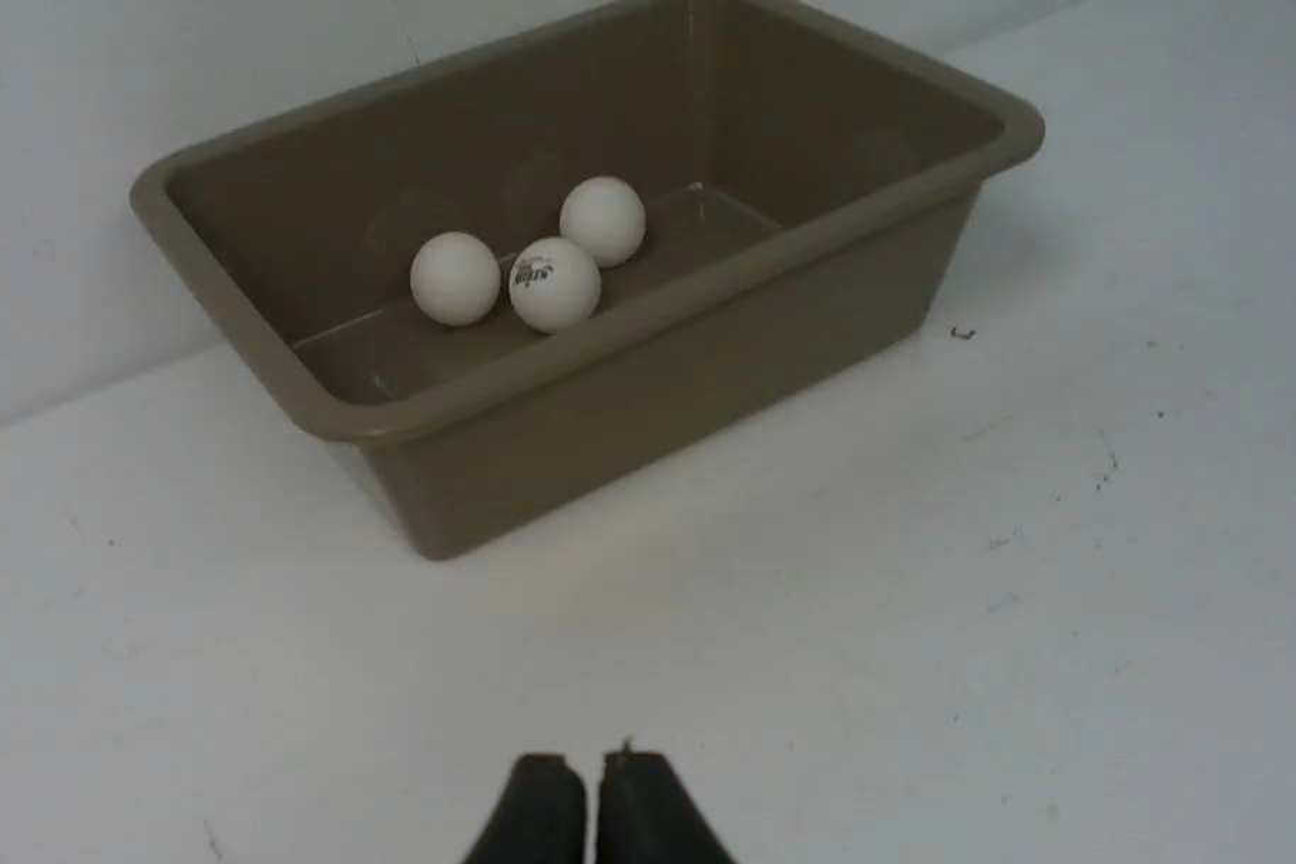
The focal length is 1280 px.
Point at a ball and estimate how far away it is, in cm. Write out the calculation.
Position in the image: (604, 211)
Edge pixels: (571, 191), (639, 245)
Size in pixels = sqrt((639 - 571)^2 + (245 - 191)^2) = 87 px
Physical size ≈ 4.0 cm
Depth = focal length * physical size / size in pixels = 1280 * 4.0 / 87 = 58.9 cm
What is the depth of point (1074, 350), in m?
0.532
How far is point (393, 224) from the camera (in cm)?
58.0
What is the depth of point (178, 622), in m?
0.463
